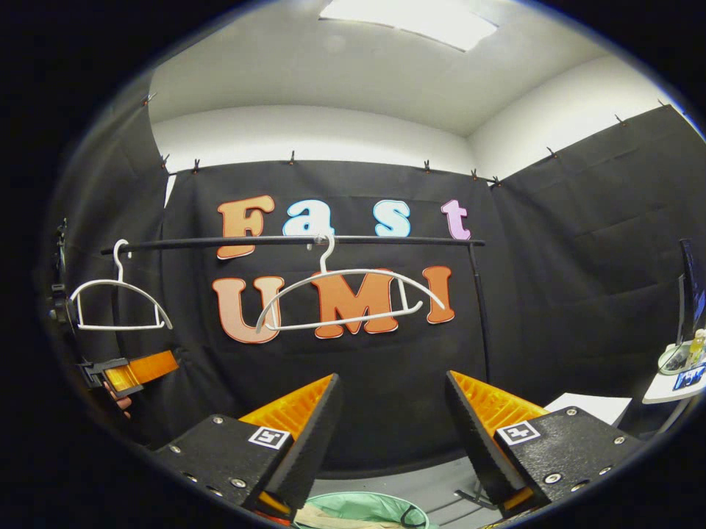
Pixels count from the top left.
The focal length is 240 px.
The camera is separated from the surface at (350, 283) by 1.02 m.
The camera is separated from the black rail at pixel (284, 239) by 0.46 m.
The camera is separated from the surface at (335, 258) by 1.06 m.
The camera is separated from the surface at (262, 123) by 1.65 m.
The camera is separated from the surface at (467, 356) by 1.01 m.
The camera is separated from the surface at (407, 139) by 2.23 m.
